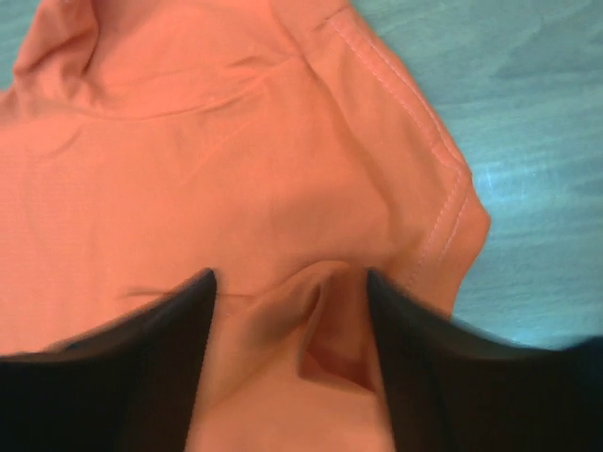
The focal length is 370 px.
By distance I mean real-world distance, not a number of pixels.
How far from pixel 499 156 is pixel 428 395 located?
0.138 meters

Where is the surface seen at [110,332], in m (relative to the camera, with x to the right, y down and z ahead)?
(-0.045, 0.024, 0.085)

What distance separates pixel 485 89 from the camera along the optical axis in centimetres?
17.3

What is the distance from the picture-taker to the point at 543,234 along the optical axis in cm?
16.9

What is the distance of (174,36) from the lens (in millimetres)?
204

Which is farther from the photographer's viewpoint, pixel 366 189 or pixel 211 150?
pixel 211 150

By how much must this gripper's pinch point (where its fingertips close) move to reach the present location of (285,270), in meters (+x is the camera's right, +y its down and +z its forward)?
(-0.004, 0.003, 0.048)

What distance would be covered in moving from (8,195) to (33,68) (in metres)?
0.087

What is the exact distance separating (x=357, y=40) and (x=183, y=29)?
10.1 centimetres

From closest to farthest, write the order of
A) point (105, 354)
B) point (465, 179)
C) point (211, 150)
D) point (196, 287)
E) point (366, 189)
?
point (105, 354) → point (196, 287) → point (465, 179) → point (366, 189) → point (211, 150)

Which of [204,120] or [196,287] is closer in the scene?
[196,287]

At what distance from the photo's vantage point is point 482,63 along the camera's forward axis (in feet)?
0.565

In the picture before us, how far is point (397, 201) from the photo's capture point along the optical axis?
0.167 metres

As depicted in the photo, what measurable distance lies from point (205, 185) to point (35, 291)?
138mm

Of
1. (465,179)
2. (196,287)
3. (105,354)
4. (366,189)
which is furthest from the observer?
(366,189)

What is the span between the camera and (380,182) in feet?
0.566

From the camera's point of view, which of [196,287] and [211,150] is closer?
[196,287]

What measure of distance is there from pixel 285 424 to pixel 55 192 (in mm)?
197

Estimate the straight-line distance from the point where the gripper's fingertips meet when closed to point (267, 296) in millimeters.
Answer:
44

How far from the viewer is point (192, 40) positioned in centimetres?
20.1

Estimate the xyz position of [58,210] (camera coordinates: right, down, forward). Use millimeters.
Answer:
(-154, -11, 229)

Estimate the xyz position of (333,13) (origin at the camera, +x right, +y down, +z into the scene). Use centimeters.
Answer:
(1.3, -9.8, 16.8)

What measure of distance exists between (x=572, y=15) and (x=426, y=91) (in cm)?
6.9

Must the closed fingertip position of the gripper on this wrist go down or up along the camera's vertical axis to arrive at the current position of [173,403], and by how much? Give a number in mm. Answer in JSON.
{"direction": "down", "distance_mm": 27}

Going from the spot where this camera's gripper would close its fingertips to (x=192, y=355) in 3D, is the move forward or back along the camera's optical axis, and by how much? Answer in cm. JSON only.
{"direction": "back", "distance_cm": 3.6}

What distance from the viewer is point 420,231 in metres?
0.162

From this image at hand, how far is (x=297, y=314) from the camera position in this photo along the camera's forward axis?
0.179 meters
